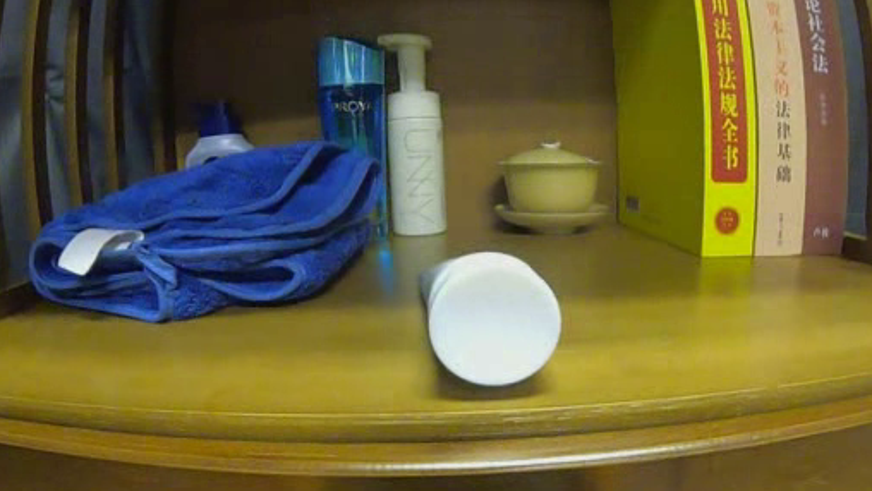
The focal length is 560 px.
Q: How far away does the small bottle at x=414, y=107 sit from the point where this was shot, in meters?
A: 0.415 meters from the camera.
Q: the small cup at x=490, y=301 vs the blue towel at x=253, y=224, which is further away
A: Probably the blue towel.
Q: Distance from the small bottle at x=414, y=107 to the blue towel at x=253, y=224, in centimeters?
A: Around 22.2 centimeters.
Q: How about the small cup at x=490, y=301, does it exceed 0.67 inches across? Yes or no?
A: Yes
